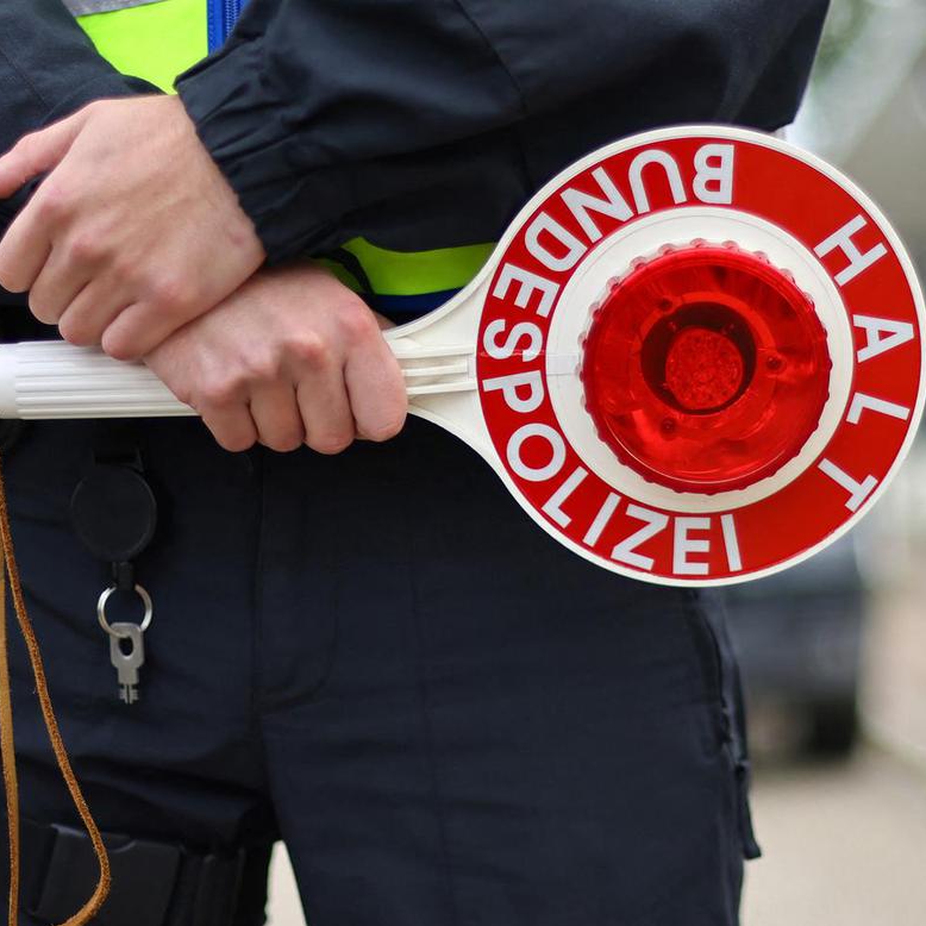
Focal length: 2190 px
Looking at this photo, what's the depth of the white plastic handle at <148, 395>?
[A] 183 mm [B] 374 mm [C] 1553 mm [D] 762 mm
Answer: D
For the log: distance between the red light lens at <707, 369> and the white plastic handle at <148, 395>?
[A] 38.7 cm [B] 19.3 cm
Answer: B
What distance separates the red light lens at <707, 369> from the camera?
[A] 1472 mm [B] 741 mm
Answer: B
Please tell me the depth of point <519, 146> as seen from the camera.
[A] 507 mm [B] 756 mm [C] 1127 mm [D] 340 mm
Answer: B
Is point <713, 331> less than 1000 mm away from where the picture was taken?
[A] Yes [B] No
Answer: A
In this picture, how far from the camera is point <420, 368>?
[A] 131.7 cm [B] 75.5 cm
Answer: B
